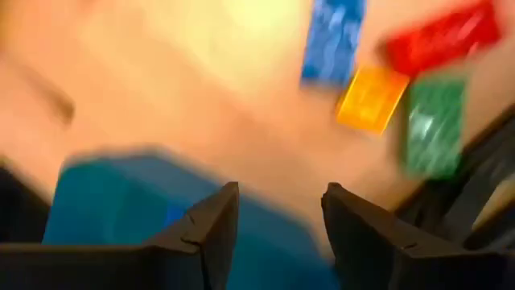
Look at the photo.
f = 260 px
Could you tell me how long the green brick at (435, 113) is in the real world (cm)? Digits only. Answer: 6.6
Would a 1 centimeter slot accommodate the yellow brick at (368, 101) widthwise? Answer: no
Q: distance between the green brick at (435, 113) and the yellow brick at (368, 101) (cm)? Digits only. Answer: 4.3
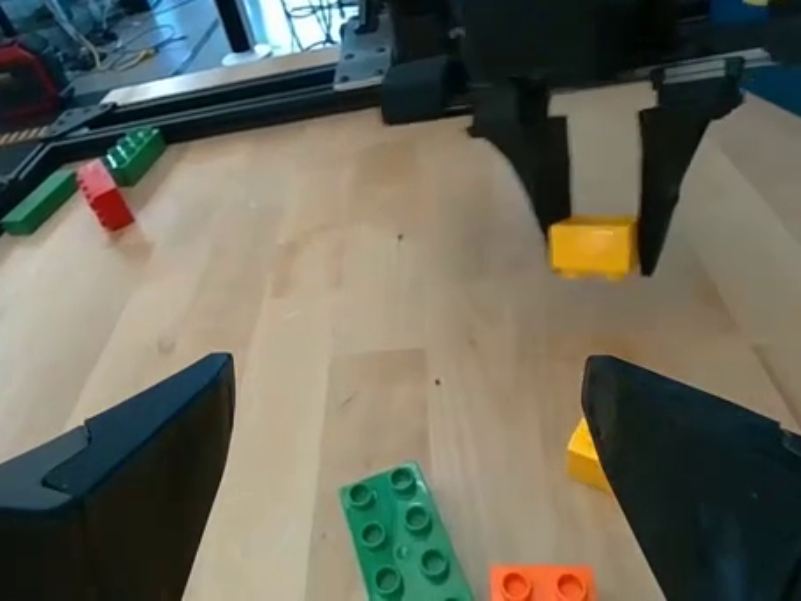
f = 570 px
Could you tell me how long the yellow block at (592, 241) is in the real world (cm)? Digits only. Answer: 3.3
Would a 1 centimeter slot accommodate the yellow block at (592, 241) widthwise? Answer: no
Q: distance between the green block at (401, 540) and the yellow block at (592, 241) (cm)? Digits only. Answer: 13.8
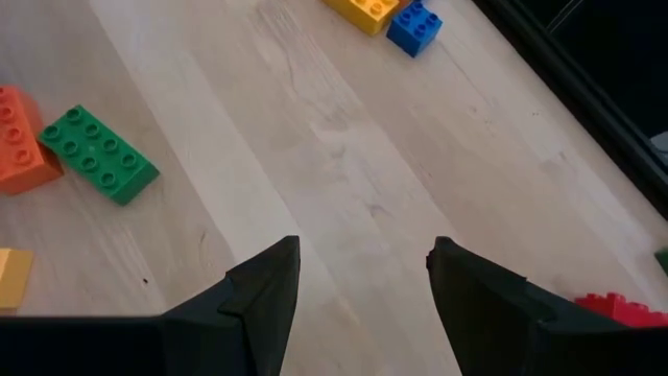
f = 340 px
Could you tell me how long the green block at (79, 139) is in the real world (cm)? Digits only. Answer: 6.8
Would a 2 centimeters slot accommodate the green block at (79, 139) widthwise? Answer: no
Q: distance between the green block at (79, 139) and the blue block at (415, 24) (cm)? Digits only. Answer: 25.8
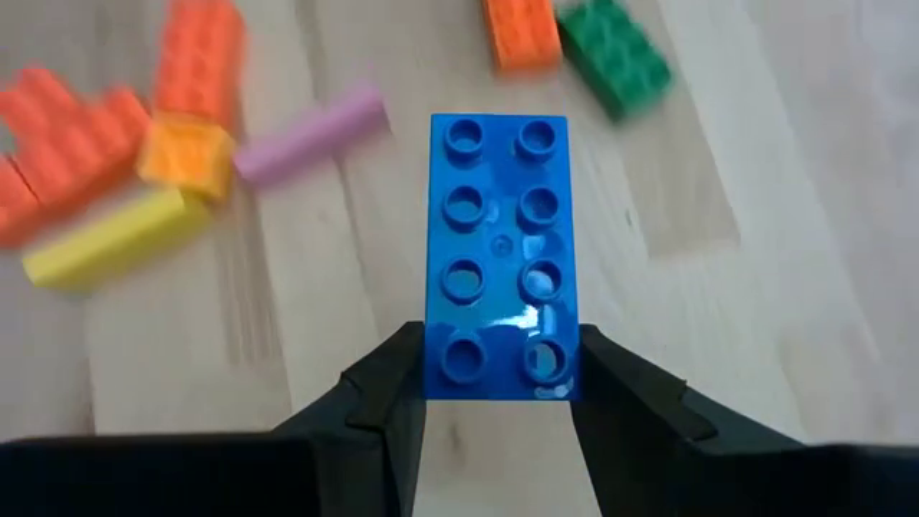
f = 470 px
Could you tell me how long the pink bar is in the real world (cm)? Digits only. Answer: 7.5
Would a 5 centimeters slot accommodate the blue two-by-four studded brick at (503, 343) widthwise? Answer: yes
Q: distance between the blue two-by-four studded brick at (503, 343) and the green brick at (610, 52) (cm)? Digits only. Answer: 19.5
